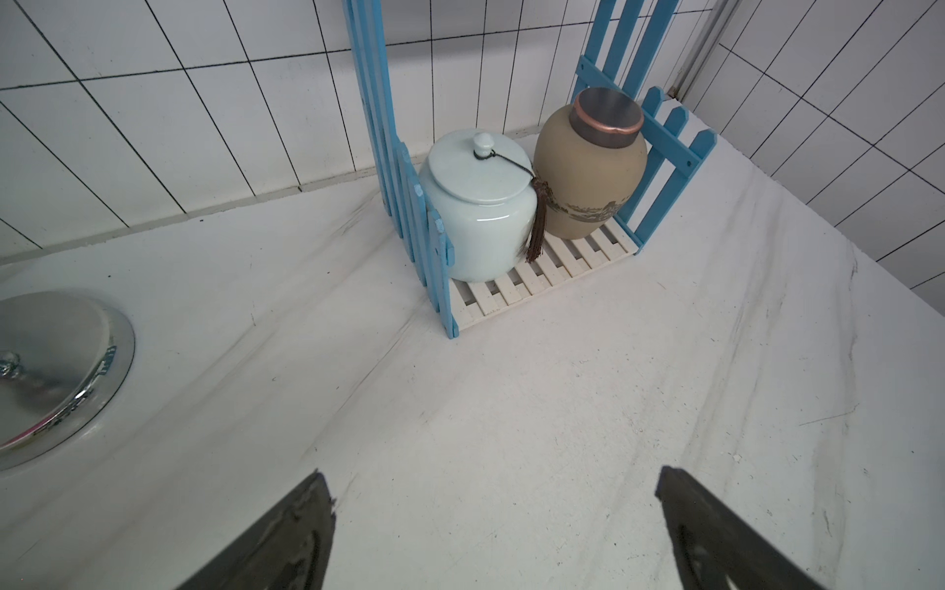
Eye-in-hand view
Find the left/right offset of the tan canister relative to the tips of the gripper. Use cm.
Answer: 10.6 centimeters to the right
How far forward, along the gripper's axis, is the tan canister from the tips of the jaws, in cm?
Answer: 29.9 centimeters
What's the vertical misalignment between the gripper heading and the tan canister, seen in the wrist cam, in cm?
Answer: 6.3 centimeters up
